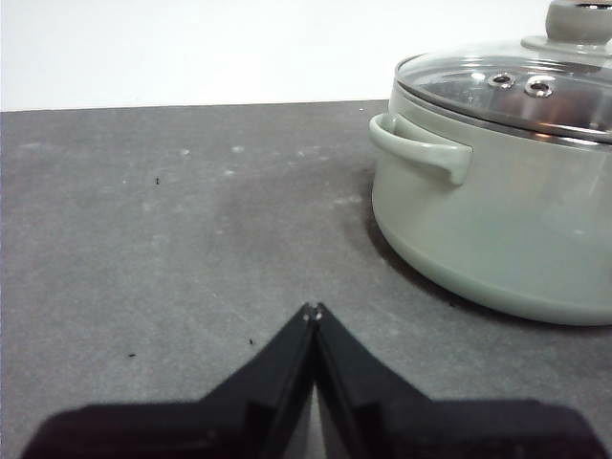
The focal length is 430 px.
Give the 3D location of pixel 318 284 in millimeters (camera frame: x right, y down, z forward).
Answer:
(5, 42, 335)

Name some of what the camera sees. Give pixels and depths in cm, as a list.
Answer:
- pot (497, 229): 26.3 cm

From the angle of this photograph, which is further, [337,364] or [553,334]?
[553,334]

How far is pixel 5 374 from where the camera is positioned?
10.03 inches

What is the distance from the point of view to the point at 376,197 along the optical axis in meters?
0.368

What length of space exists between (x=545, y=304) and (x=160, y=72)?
63.1 cm

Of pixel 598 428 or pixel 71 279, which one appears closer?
pixel 598 428

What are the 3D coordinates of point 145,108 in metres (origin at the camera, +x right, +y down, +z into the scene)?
(-0.261, -0.190, 0.681)

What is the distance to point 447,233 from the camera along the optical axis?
288 millimetres

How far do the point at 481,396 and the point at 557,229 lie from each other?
0.348ft

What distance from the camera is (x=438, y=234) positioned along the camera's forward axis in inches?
11.55

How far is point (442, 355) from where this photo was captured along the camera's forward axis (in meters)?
0.280

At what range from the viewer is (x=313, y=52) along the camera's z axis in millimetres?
724

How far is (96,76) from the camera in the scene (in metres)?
0.661

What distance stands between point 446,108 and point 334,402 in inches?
8.62

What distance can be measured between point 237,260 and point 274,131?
1.010ft

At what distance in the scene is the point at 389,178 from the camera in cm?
32.5

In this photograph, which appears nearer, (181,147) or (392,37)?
(181,147)
